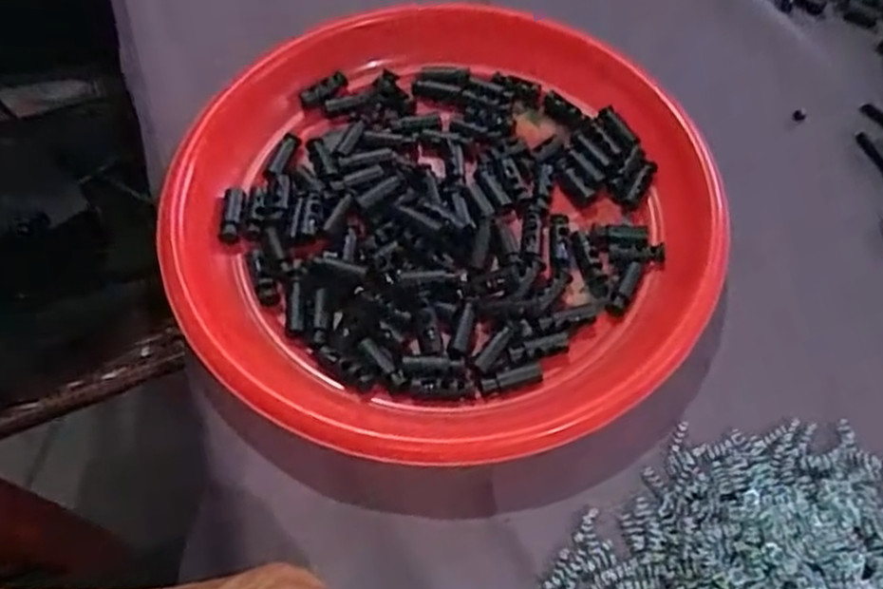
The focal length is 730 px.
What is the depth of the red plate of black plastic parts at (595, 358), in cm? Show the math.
Edge pixels: (157, 233), (728, 233)
True size ≈ 24.7 cm
Size in pixels = 728 - 157 = 571 px
Depth = focal length * true size / size in pixels = 730 * 24.7 / 571 = 31.6 cm
